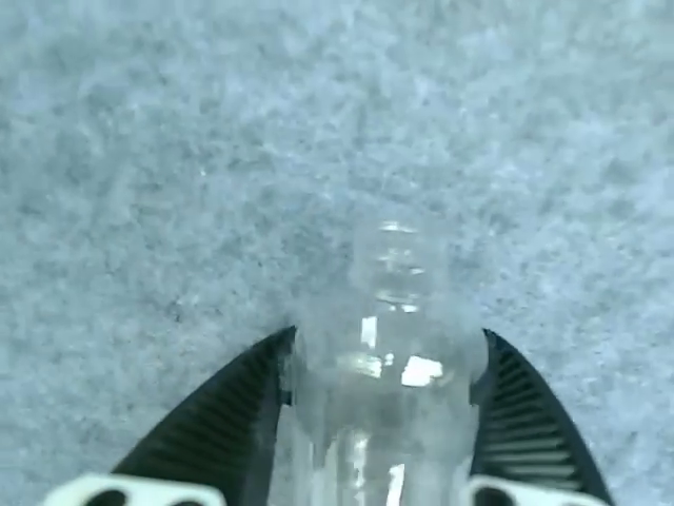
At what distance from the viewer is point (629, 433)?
0.136 meters

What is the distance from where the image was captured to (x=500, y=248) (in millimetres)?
113

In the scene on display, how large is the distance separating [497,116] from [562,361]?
6.8 centimetres

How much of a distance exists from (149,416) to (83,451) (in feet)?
0.093

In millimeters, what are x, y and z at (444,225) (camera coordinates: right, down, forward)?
(22, -7, 111)

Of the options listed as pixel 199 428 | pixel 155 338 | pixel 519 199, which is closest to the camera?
pixel 199 428

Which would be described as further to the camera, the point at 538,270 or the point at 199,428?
the point at 538,270

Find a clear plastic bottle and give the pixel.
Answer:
(395, 316)

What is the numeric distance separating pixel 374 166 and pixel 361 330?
4.0cm

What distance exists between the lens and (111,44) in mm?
98

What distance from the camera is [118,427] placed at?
0.143m

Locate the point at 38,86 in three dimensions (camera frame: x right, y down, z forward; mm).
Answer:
(-67, -36, 102)

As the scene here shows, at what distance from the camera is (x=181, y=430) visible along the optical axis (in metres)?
0.086

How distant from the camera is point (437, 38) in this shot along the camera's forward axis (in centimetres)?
9.5

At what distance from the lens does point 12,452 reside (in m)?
0.150

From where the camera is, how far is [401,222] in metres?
0.112

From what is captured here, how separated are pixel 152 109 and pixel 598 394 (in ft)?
0.440
